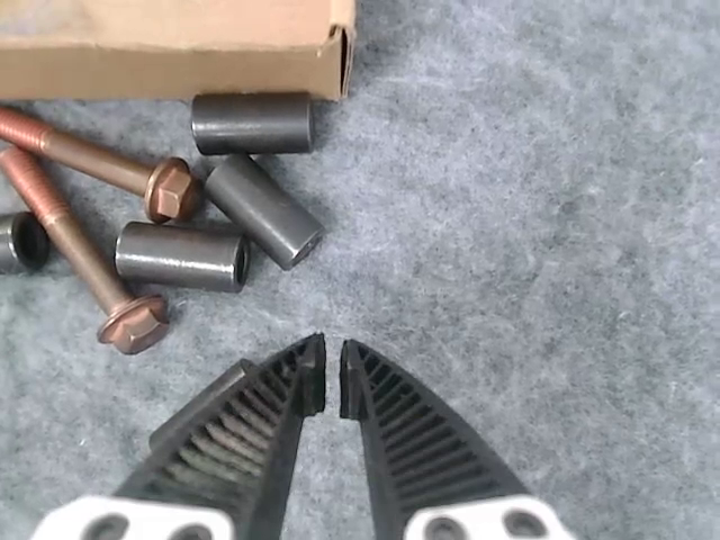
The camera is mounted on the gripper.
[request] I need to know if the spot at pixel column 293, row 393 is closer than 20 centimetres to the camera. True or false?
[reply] true
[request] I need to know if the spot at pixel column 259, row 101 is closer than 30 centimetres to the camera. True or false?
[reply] true
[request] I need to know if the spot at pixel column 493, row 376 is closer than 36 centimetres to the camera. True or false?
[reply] true
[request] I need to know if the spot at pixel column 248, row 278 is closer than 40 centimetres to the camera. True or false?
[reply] true
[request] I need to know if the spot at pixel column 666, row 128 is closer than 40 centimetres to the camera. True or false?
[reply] true
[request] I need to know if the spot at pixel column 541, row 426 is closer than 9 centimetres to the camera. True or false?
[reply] false
